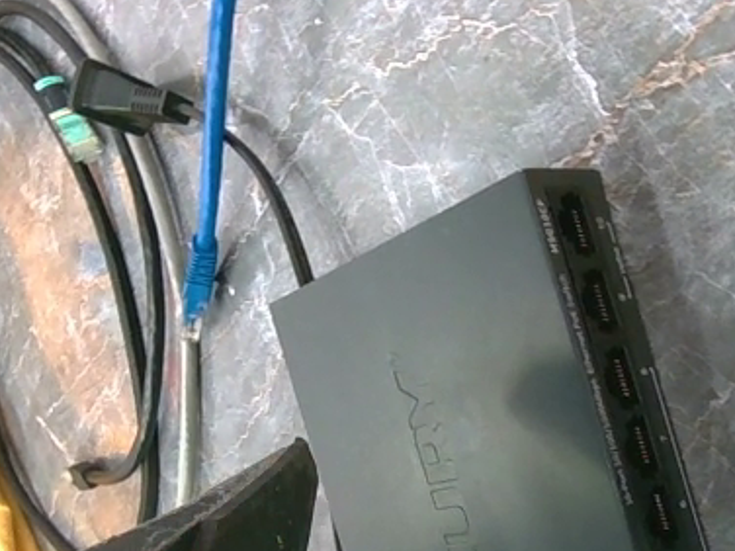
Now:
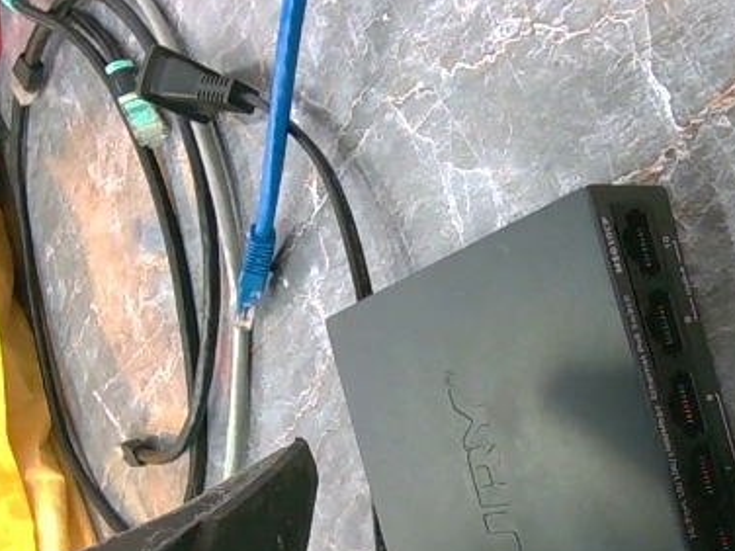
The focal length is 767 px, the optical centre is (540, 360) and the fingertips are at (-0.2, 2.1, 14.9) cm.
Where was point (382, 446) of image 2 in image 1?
[330, 430]
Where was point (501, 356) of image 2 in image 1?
[444, 336]
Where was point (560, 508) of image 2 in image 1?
[504, 482]
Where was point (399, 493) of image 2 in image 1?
[349, 475]
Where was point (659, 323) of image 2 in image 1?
[595, 301]
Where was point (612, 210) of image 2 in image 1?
[547, 192]
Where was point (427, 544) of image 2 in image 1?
[377, 523]
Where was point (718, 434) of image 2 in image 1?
[652, 406]
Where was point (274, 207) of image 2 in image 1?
[215, 215]
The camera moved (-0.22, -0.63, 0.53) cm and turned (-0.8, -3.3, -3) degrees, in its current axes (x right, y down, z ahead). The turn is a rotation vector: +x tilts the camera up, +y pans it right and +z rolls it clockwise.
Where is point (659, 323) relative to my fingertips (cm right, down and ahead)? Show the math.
Match in image 1: (595, 301)
Lens distortion: small
Corrected for the turn = (595, 301) rotated by (0.8, 3.3, 3) degrees = (643, 294)
Shift in y = 294 - 323 = -29 px
Pixels from centre = 294 - 360 = -66 px
Depth = (focal length * move down - pixels from centre * move ahead) / shift = (767 * (-0.63) - (-66) * 0.53) / (-29) = (-483.21 - (-34.98)) / (-29) = -448.23 / (-29) = 15.5 cm
Right of the camera = (x - centre x) * depth / focal length = (659 - 540) * 15.5 / 767 = 2.4 cm
Down from the camera = (y - centre y) * depth / focal length = (323 - 360) * 15.5 / 767 = -0.7 cm
From the fingertips = (right, down, depth) - fingertips = (2.4, -0.7, 15.5) - (-0.2, 2.1, 14.9) = (2.6, -2.8, 0.6) cm
Between the fingers? no
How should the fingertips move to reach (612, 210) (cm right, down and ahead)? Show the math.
Match in image 1: (547, 192)
Lens distortion: small
Corrected for the turn = (547, 192) rotated by (0.8, 3.3, 3) degrees = (600, 182)
Shift in y = 182 - 210 = -28 px
Pixels from centre = 182 - 360 = -178 px
Depth = (focal length * move down - pixels from centre * move ahead) / shift = (767 * (-0.63) - (-178) * 0.53) / (-28) = (-483.21 - (-94.34)) / (-28) = -388.87 / (-28) = 13.9 cm
Right of the camera = (x - centre x) * depth / focal length = (612 - 540) * 13.9 / 767 = 1.3 cm
Down from the camera = (y - centre y) * depth / focal length = (210 - 360) * 13.9 / 767 = -2.7 cm
From the fingertips = (right, down, depth) - fingertips = (1.3, -2.7, 13.9) - (-0.2, 2.1, 14.9) = (1.5, -4.8, -1.0) cm
Between the fingers? no
